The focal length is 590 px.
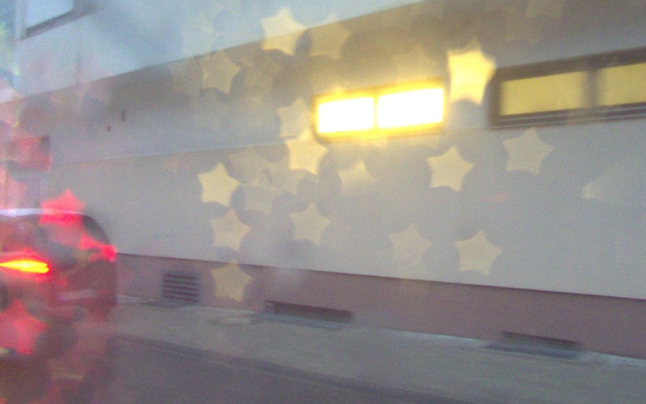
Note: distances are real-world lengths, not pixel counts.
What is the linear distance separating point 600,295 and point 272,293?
455 centimetres

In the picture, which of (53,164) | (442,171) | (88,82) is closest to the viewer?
(442,171)

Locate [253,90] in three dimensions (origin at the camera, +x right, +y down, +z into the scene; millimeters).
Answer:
(-1129, -1741, 9478)

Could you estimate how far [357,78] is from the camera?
8.36 metres

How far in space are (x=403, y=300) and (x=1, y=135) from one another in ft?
38.6

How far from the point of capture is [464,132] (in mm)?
7390

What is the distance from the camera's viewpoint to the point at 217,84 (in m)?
9.99

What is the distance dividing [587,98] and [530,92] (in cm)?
66

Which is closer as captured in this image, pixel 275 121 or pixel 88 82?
pixel 275 121

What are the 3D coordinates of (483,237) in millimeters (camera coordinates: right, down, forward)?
(1900, 415, 7211)

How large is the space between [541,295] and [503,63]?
2.64m

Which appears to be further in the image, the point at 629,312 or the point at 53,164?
the point at 53,164

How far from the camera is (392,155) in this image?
797cm

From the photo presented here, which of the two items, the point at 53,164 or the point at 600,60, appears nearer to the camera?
the point at 600,60

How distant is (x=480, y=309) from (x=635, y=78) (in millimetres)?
2942

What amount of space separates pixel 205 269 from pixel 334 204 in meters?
2.90

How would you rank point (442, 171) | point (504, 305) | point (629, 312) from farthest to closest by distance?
point (442, 171), point (504, 305), point (629, 312)

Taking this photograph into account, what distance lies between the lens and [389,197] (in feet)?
26.1

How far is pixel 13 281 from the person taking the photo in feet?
15.2

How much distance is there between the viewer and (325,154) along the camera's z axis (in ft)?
28.2

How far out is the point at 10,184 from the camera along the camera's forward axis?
14.3m

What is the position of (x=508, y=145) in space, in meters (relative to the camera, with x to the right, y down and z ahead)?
(2.14, -0.64, 7.10)

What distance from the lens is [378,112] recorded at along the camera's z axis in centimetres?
818
